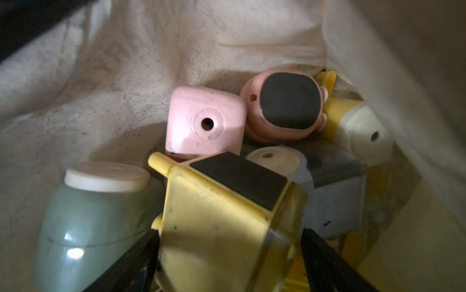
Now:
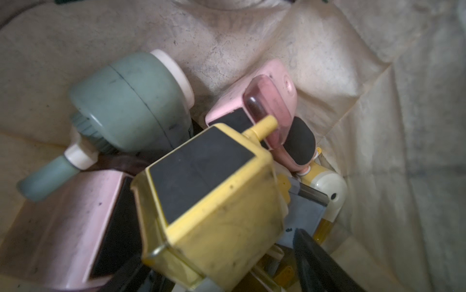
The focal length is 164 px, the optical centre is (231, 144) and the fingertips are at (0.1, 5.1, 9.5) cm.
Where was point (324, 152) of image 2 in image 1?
[340, 74]
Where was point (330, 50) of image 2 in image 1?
out of view
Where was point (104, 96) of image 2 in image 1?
[51, 272]
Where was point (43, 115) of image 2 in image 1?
out of view
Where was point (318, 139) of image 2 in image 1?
[323, 64]
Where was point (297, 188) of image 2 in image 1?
[310, 182]
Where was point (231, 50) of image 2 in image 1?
[139, 82]
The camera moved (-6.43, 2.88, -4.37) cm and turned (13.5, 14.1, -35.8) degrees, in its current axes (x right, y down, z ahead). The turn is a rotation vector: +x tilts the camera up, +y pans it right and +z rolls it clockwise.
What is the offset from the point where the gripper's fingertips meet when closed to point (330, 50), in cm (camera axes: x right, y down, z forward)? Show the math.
Same point in image 1: out of view, so can't triangulate
Depth ≈ 13.0 cm
Right of the camera ≈ 7.9 cm
Down from the camera ≈ -7.0 cm
Offset = (right, down, depth) − fingertips = (7.9, -7.0, 13.0) − (0.1, 5.1, 9.5) = (7.8, -12.1, 3.5) cm
Would the fingertips close on that exact spot? no
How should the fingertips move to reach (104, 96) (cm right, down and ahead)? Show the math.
Same point in image 1: (51, 272)
Lens distortion: small
Corrected for the turn = (51, 272) rotated by (-13.5, -14.1, 35.8) degrees = (-243, 173)
Parallax in x = -243 − 104 = -347 px
Pixels from centre = -243 − 231 = -474 px
Depth = (focal length × move right − pixels from centre × move ahead) ÷ parallax = (164 × (-6.43) − (-474) × (-4.37)) ÷ (-347) = (-1054.52 − 2071.38) ÷ (-347) = -3125.9 ÷ (-347) = 9.0 cm
Right of the camera = (x − centre x) × depth ÷ focal length = (104 − 231) × 9.0 ÷ 164 = -7.0 cm
Down from the camera = (y − centre y) × depth ÷ focal length = (96 − 144) × 9.0 ÷ 164 = -2.6 cm
Offset = (right, down, depth) − fingertips = (-7.0, -2.6, 9.0) − (0.1, 5.1, 9.5) = (-7.1, -7.7, -0.5) cm
Would the fingertips close on that exact spot? no
